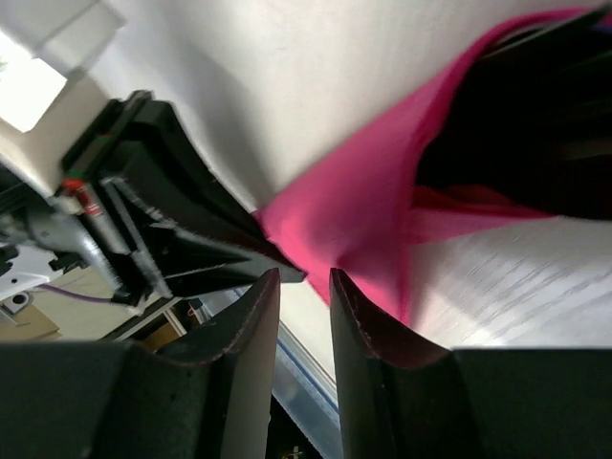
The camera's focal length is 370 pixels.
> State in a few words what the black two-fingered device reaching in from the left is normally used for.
gripping and picking up objects
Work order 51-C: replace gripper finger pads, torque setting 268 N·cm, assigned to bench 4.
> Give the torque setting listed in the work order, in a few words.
268 N·cm
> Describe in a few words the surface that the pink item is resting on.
a smooth, whitish tabletop
> Report the depth value at the surface at (x=260, y=443).
~92 mm
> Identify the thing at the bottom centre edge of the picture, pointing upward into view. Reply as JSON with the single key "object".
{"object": "black gripper fingers"}
